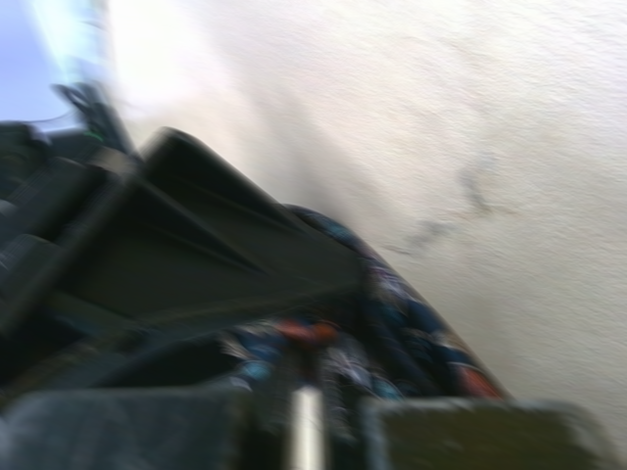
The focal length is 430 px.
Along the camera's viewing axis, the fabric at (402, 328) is 5 inches out.
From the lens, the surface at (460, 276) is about 5 inches away.
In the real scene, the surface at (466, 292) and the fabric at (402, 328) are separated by 1 inch, point to point.
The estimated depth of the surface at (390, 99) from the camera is 5 inches.
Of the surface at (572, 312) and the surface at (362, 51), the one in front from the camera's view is the surface at (572, 312).
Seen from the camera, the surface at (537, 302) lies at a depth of 4 inches.
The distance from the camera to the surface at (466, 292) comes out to 5 inches.
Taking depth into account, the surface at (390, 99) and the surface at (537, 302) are 3 inches apart.
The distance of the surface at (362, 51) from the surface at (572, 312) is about 4 inches.
